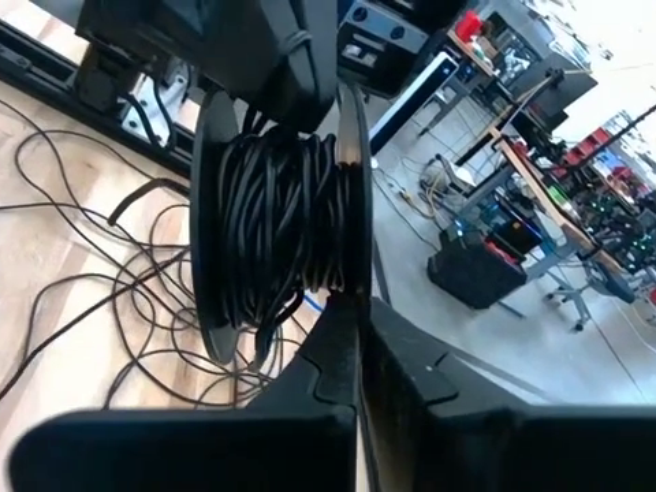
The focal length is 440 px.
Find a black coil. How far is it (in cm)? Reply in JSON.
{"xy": [283, 179], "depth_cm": 10.9}
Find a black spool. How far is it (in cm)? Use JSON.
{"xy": [217, 130], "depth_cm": 11.7}
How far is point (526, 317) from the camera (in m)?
3.340
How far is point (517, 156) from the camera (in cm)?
315.4
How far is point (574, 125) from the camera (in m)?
3.731
